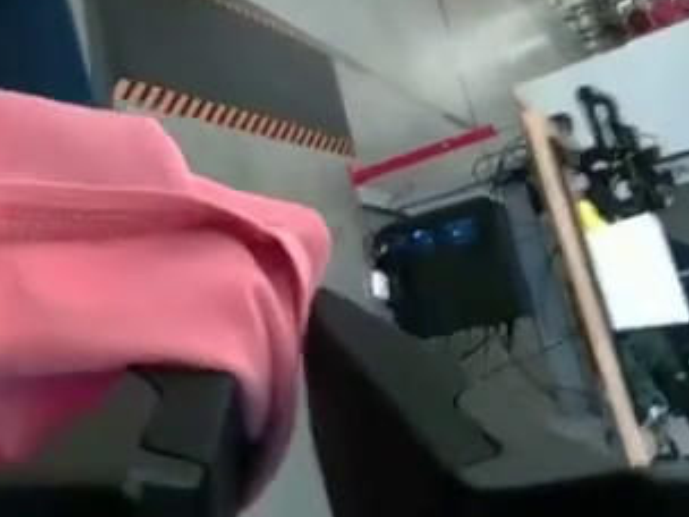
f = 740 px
For this photo, is point x=21, y=246 or point x=239, y=73 closer to the camera? Answer in JSON.

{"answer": "point x=21, y=246"}

how far between point x=386, y=225 and point x=291, y=60
Give it in feet. Answer in JSON.

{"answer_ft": 2.2}

I'd like the distance from the camera to point x=547, y=302. Give it in feet. Answer in JSON.

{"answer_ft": 7.8}

Estimate the real-world distance between point x=168, y=282 and point x=547, y=302. Give it in feet. Answer in JSON.

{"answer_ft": 7.7}

How far does point x=547, y=223 lie from the point of view of this shot in feet? Answer in JSON.

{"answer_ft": 7.8}

Need the closer of point x=386, y=225 and point x=168, y=282 to the camera. Answer in JSON.

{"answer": "point x=168, y=282"}

What distance separates point x=291, y=60 from the camera in feet? Answer in JSON.

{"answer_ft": 8.5}

